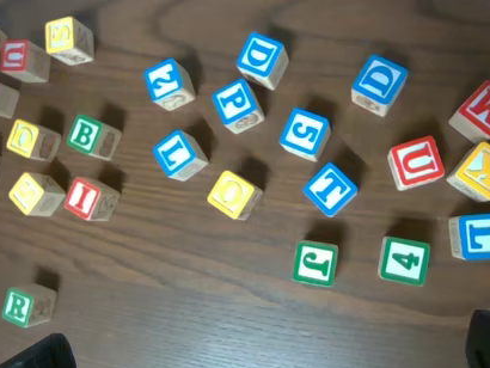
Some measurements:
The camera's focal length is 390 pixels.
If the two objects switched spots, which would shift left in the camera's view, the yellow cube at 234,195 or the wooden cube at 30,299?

the yellow cube

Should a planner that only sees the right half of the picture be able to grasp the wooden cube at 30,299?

no

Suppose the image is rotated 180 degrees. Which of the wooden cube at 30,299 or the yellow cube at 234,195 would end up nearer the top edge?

the wooden cube

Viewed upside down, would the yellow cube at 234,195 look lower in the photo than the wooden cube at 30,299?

yes

